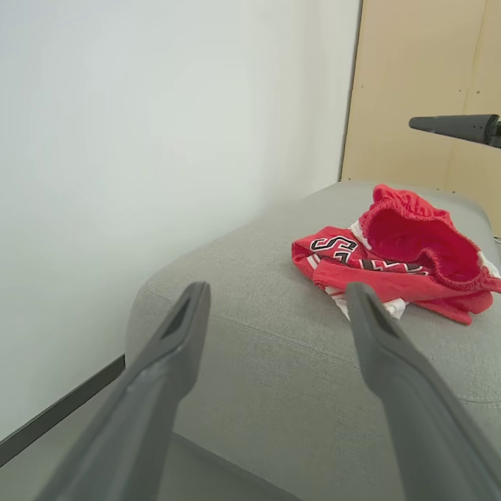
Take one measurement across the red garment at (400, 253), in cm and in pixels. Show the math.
Actual span ≈ 14.0 cm
Edges: (391, 299), (414, 193)
Span in pixels = √((414 − 391)² + (299 − 193)²) = 108 px
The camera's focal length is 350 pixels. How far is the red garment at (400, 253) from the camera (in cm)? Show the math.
Depth = focal length × actual span ÷ span in pixels = 350 × 14.0 ÷ 108 = 45.4 cm
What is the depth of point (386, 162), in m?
1.813
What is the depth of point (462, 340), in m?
0.396
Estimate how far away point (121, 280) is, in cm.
73.7
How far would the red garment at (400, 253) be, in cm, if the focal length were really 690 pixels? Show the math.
Depth = focal length × actual span ÷ span in pixels = 690 × 14.0 ÷ 108 = 89.4 cm
